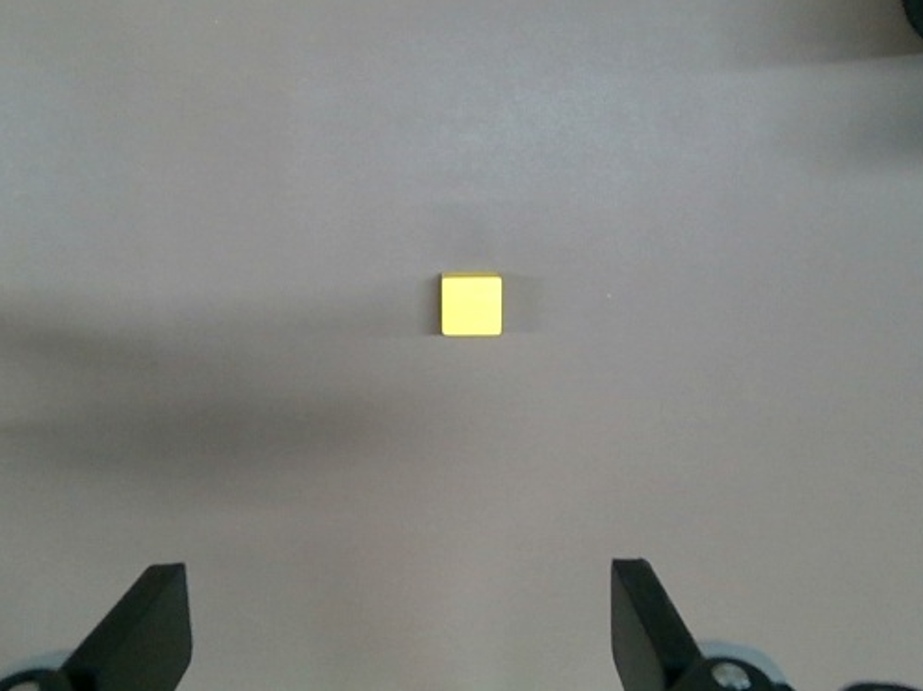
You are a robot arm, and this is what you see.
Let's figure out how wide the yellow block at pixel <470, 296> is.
49 mm.

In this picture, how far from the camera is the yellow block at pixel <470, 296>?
616 mm.

